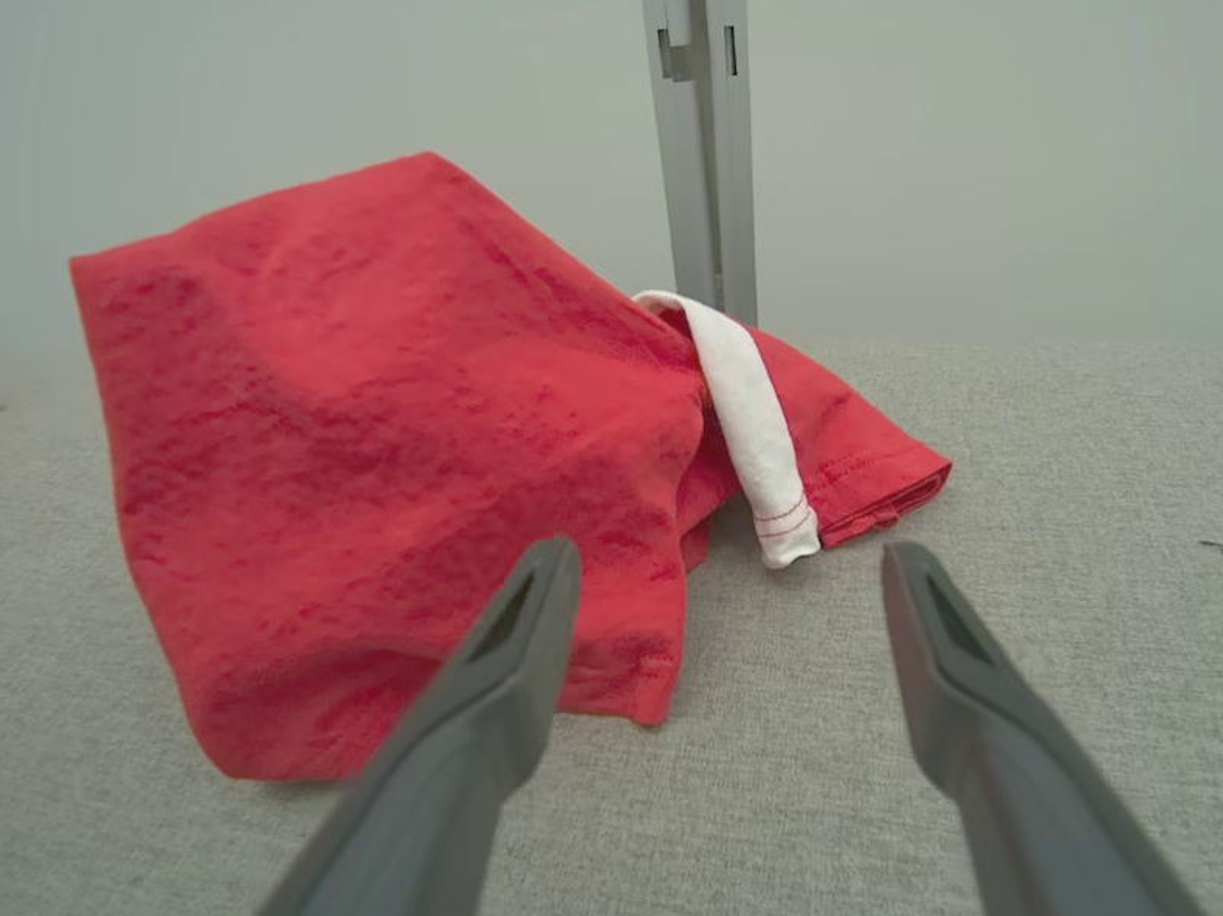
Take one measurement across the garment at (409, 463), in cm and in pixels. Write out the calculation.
Physical span ≈ 20.7 cm
Edges: (120, 518), (844, 382)
Span in the image = √((844 - 120)² + (518 - 382)²) = 737 px
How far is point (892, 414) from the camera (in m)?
0.331
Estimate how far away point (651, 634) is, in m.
0.204
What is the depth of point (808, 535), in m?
0.242
